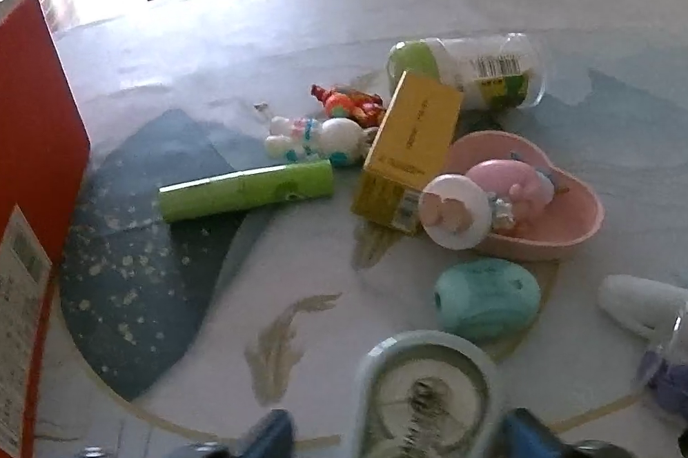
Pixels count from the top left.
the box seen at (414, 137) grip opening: 3.0 centimeters
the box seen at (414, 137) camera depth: 20.9 centimeters
